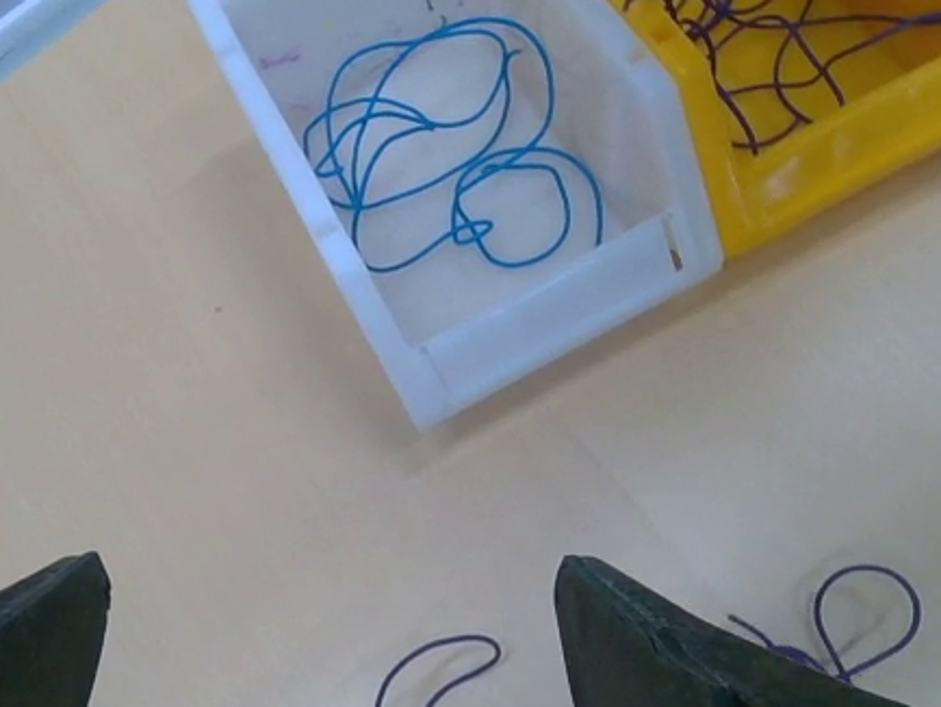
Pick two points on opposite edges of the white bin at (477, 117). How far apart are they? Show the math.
True span ≈ 12.1 cm
Endpoints: (299, 214), (633, 34)
Apparent span = √((633 − 299)² + (214 − 34)²) = 379 px
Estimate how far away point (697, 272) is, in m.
0.290
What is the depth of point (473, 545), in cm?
31.1
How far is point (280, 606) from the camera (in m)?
0.321
